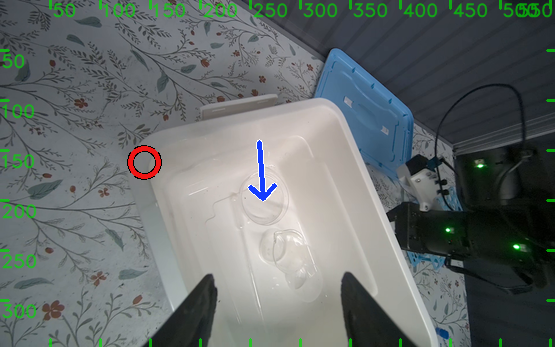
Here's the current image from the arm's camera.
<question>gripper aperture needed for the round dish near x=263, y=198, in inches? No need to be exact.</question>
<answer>~4 inches.</answer>
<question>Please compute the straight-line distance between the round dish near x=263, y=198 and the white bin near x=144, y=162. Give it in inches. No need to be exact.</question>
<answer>~9 inches.</answer>
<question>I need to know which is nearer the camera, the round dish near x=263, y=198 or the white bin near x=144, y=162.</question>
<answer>The white bin.</answer>
